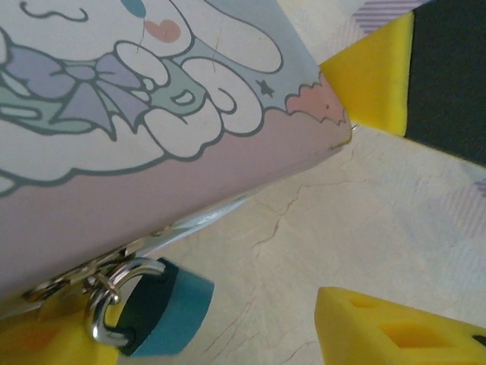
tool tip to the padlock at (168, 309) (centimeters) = 1.8
